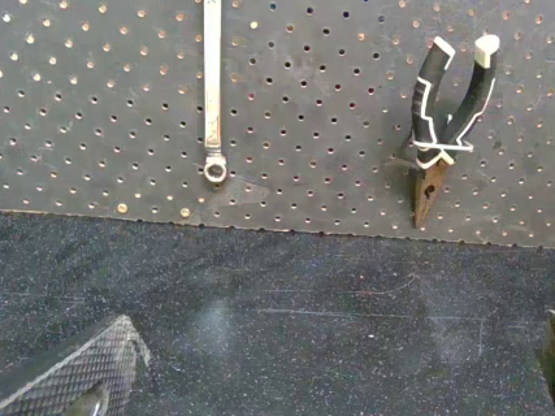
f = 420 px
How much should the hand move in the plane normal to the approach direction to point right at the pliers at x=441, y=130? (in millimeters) It's 74mm to the right and 38mm down.
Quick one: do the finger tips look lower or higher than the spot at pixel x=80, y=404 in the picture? In the picture, the finger tips appear higher than the spot at pixel x=80, y=404.
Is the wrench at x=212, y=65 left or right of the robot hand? Going by the photo, left.
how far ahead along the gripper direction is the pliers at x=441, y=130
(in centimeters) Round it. Roughly 25cm ahead of the tips.
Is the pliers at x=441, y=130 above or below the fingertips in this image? In the image, the pliers at x=441, y=130 is above the fingertips.
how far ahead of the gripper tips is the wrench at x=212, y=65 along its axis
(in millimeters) 235mm forward.
